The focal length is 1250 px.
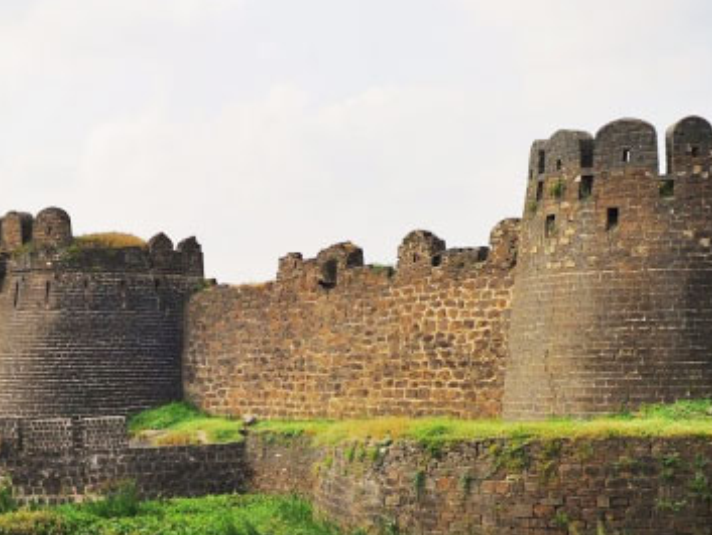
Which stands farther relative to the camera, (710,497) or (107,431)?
(107,431)

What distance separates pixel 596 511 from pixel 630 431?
1.02 metres

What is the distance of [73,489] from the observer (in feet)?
70.1

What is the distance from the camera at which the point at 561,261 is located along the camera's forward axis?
17525 millimetres

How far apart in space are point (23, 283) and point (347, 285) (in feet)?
25.3

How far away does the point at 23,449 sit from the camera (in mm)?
21298

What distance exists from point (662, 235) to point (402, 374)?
695 centimetres

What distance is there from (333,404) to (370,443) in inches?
294

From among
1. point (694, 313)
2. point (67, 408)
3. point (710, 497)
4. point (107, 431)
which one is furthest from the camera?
point (67, 408)

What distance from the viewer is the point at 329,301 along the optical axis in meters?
24.4

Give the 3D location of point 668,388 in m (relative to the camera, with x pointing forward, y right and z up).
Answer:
(16.28, 4.06, -1.58)

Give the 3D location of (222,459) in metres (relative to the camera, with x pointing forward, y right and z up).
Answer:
(22.44, -2.42, -3.48)

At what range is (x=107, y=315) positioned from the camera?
26990 millimetres

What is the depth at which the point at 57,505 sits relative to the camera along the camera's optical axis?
828 inches

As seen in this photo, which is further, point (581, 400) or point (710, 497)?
point (581, 400)

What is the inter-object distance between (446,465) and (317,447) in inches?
220

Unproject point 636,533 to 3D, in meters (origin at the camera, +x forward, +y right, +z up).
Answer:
(13.90, 3.14, -2.98)

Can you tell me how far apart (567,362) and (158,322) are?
1264 cm

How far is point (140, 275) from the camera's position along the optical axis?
2737 centimetres

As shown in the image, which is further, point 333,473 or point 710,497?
point 333,473

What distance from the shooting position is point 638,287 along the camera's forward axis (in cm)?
1669

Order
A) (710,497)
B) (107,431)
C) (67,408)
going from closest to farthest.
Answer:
(710,497), (107,431), (67,408)

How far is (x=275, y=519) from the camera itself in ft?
60.1
